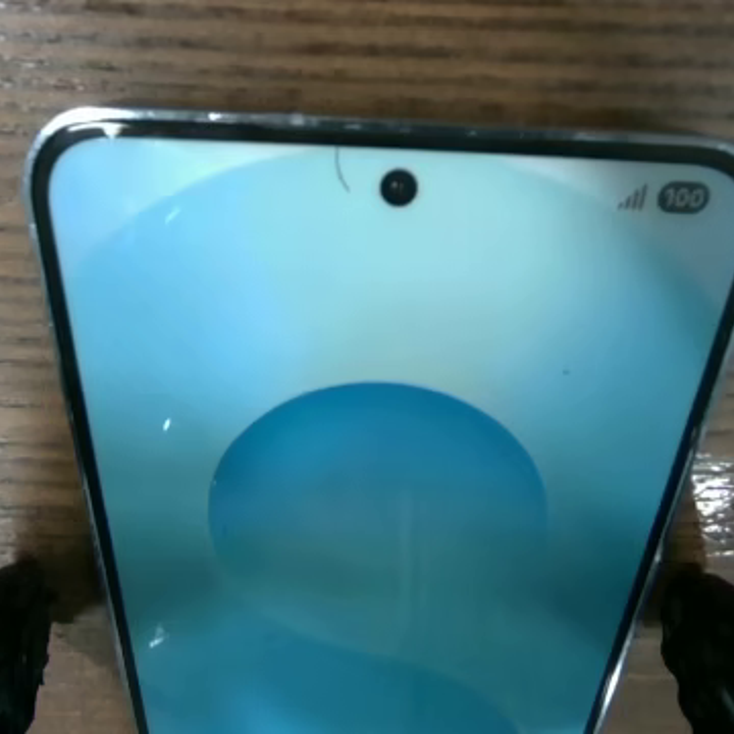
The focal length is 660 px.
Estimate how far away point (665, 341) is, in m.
0.067
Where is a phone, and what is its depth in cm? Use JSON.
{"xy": [396, 317], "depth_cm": 6.6}
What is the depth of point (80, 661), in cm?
10.4
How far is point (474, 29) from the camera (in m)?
0.062
